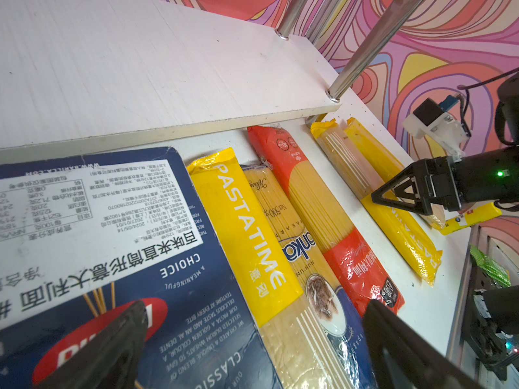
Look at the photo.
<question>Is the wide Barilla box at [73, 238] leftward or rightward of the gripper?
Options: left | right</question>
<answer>left</answer>
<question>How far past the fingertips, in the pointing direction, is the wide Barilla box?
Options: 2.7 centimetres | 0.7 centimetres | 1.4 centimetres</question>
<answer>2.7 centimetres</answer>
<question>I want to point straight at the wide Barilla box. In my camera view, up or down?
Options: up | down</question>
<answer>up</answer>
